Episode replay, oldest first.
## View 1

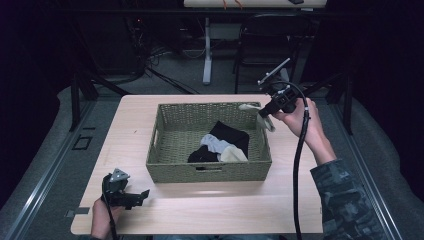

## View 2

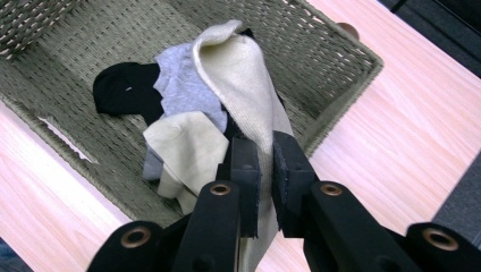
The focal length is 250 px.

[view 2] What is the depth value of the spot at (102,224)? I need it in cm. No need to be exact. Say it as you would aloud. thirty-two centimetres
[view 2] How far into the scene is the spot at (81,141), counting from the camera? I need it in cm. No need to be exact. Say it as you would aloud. twenty-seven centimetres
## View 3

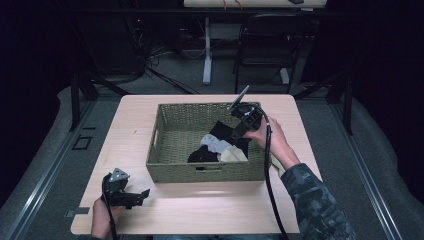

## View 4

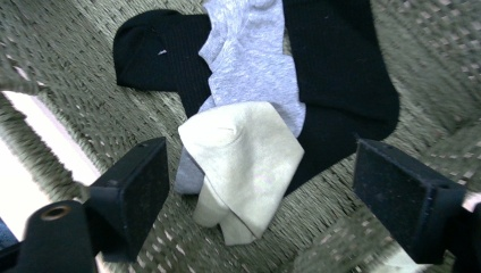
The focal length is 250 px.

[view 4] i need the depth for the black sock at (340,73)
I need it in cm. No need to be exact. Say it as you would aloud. twenty-one centimetres
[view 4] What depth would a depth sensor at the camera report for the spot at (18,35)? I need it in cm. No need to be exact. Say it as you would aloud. twenty-one centimetres
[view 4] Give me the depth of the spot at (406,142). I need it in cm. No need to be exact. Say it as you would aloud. twenty-one centimetres
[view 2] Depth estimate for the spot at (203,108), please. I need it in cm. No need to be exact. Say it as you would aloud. thirty-two centimetres
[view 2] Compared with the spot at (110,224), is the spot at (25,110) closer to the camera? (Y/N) Y
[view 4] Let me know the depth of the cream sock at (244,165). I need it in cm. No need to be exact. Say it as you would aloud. nineteen centimetres
